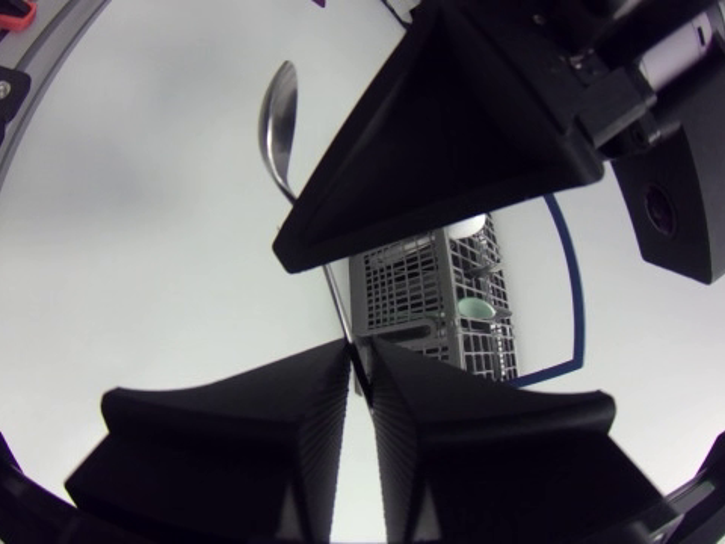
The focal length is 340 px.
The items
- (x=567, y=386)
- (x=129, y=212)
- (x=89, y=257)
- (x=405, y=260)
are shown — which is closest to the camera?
(x=89, y=257)

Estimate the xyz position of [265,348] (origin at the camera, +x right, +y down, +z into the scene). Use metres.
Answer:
(-0.079, 0.063, 0.267)

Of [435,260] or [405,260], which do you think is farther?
[405,260]

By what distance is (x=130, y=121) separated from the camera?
0.212 metres

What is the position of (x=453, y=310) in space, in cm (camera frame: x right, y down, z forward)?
(7.4, 3.2, 27.2)

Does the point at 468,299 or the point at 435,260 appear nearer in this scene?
the point at 468,299

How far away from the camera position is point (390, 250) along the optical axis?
0.336m

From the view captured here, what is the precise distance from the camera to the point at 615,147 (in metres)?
0.066

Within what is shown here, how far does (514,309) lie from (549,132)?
0.807m

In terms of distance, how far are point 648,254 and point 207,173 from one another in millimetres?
301

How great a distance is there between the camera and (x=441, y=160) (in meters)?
0.073

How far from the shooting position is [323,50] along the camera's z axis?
1.481ft

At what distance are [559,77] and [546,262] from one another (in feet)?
2.621

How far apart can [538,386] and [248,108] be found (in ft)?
2.590

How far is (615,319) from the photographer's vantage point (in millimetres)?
599

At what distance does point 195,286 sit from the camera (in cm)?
23.5

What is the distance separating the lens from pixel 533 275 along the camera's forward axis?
2.468 feet

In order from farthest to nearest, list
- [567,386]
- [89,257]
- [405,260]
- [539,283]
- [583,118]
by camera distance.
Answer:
1. [539,283]
2. [567,386]
3. [405,260]
4. [89,257]
5. [583,118]

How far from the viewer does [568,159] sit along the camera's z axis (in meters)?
0.049

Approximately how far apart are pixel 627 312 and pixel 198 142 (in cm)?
81.3

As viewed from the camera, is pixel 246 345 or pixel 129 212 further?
pixel 246 345

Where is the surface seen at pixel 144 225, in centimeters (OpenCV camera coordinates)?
(-15.9, -3.2, 21.2)

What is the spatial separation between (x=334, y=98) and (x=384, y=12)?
1.836ft
